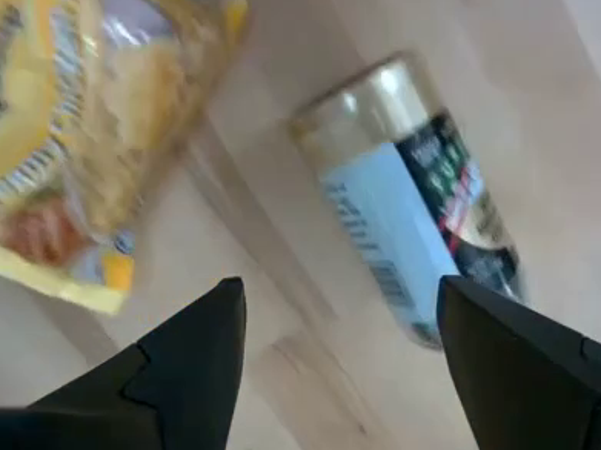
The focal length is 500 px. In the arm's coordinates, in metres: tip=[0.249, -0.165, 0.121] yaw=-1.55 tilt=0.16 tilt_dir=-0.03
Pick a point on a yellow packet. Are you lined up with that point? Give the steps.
Yellow packet: at (17, 122)
Where the gripper would land: (323, 204)
Gap right in the image ≈ -0.107 m
Gap up in the image ≈ 0.039 m
Image right, in the arm's axes = (cos(yaw), sin(yaw)) = (cos(-1.55), sin(-1.55)) = (0.021, -1.000)
Image up, in the arm's axes = (-sin(yaw), cos(yaw)) = (1.000, 0.021)
Move = gap right × image right + gap up × image up = -0.107 × (0.021, -1.000) + 0.039 × (1.000, 0.021) = (0.037, 0.108) m
Goal = tip + move = (0.249, -0.165) + (0.037, 0.108) = (0.286, -0.057) m
Distance to move = √(0.037² + 0.108²) = 0.114 m
Lined up (within 0.02 m)? 0.114 ≥ 0.02, so no
